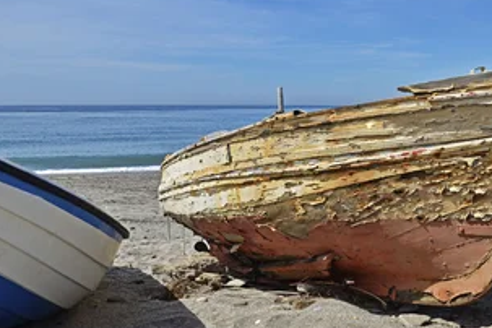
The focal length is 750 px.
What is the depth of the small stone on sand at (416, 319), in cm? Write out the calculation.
Edge pixels: (397, 317), (431, 320)
Real size ≈ 22.7 cm
Size in pixels = √((431 - 397)² + (320 - 317)²) = 34 px
Depth = focal length · real size / size in pixels = 750 · 22.7 / 34 = 500.7 cm
